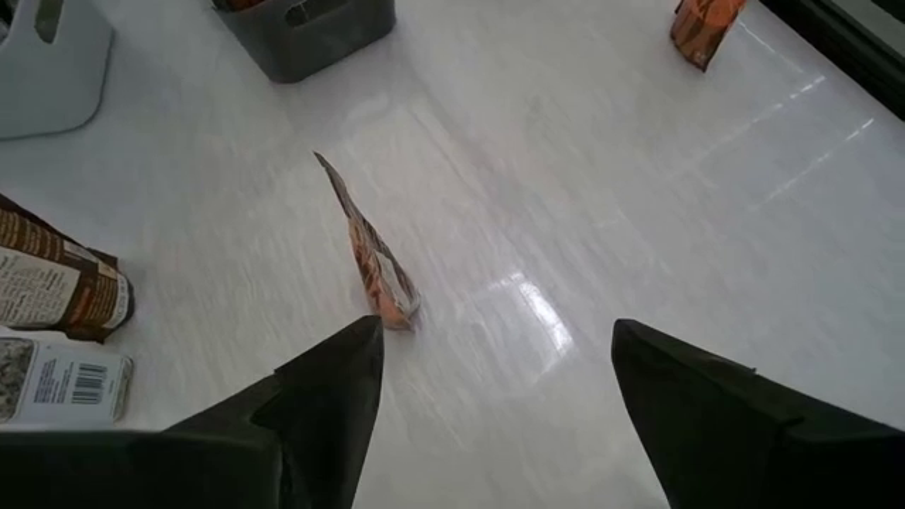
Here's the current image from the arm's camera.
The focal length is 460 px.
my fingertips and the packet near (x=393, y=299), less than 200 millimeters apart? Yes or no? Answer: yes
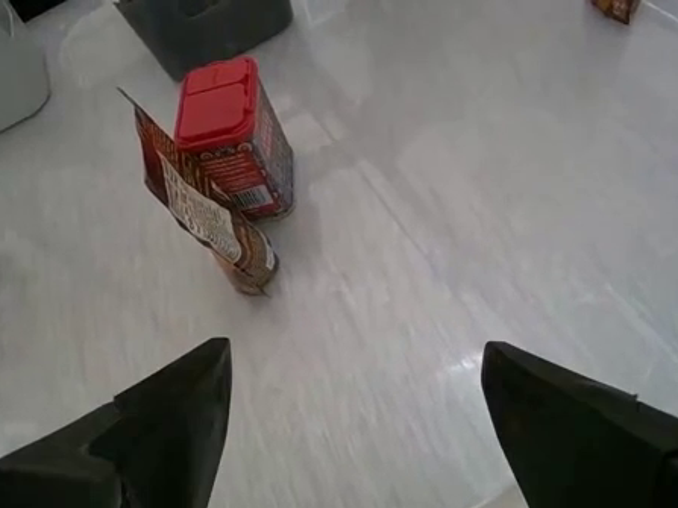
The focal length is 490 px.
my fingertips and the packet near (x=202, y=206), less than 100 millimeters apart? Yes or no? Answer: no
